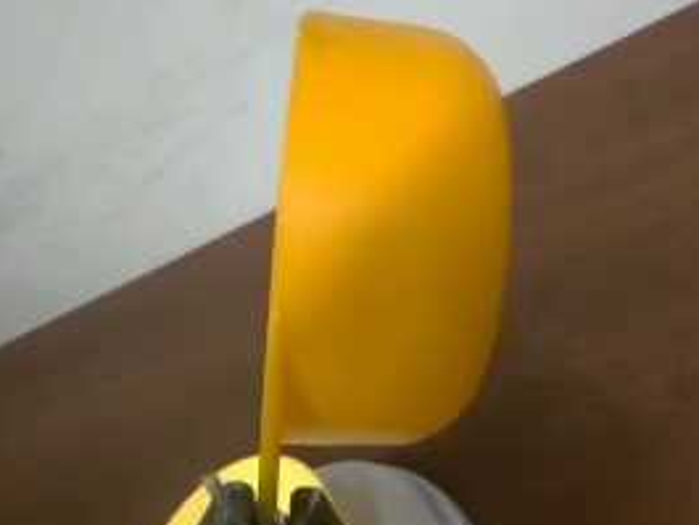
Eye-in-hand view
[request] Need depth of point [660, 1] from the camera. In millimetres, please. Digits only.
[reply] 505
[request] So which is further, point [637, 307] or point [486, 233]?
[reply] point [637, 307]
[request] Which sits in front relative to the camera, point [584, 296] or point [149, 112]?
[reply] point [584, 296]
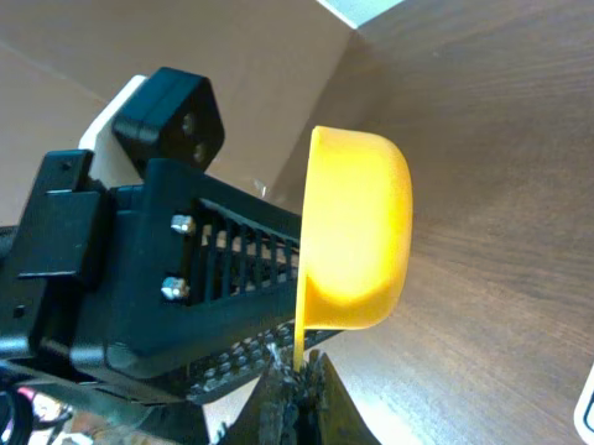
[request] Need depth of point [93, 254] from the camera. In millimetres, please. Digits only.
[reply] 112
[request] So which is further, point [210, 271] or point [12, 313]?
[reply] point [210, 271]
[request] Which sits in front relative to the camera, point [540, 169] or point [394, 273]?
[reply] point [394, 273]
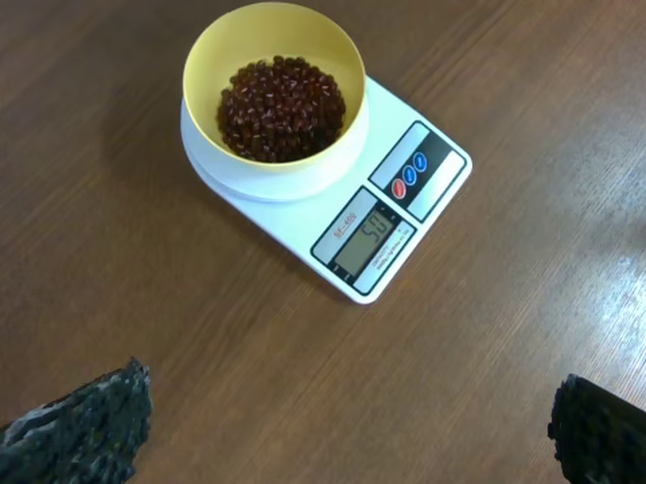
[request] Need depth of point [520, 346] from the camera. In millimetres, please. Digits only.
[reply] 335
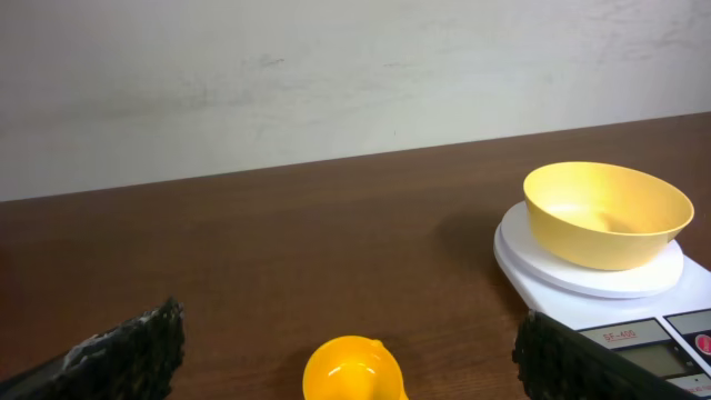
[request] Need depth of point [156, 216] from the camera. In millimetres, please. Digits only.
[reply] 506
